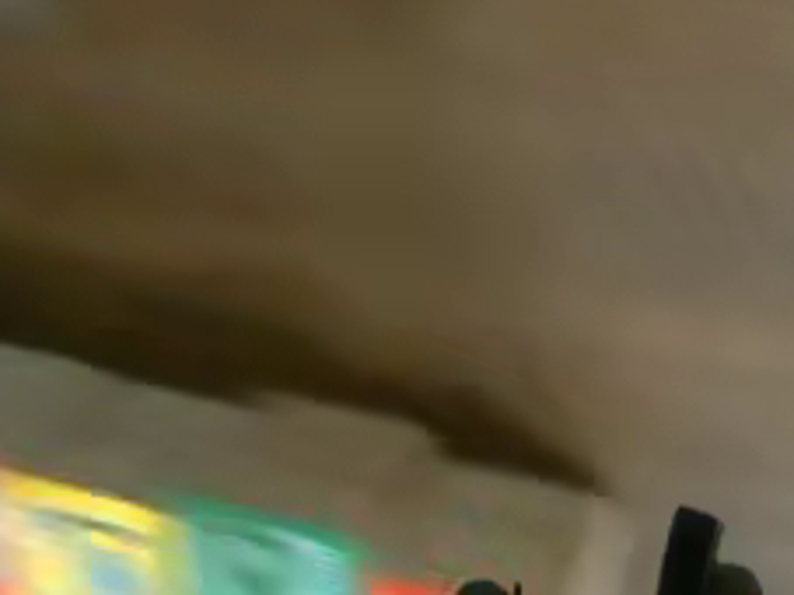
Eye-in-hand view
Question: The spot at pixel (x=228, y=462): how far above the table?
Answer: Around 16 millimeters

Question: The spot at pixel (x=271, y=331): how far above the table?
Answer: Around 0 millimeters

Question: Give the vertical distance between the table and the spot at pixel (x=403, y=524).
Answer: Around 19 millimeters

